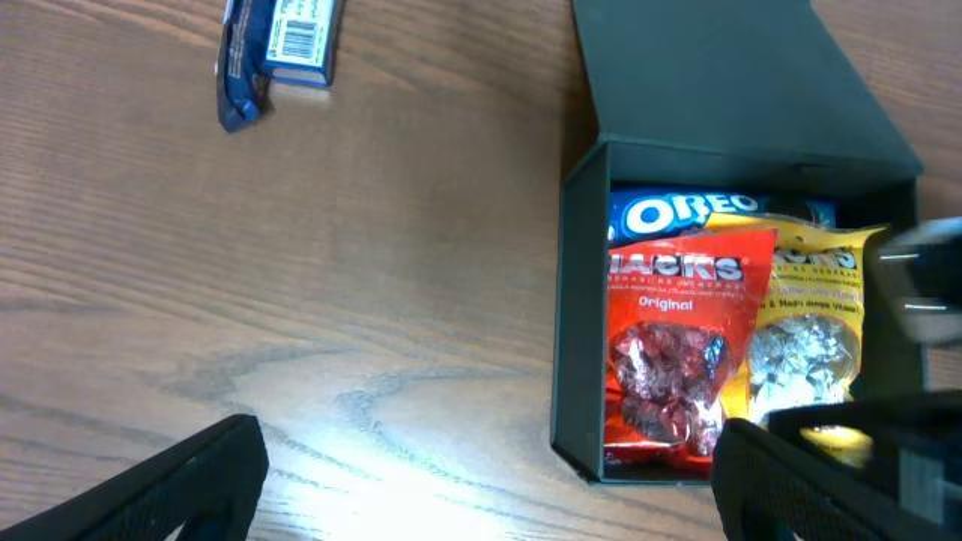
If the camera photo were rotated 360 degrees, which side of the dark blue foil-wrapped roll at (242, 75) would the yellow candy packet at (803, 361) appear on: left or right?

right

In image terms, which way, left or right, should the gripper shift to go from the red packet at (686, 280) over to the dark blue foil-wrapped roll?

left

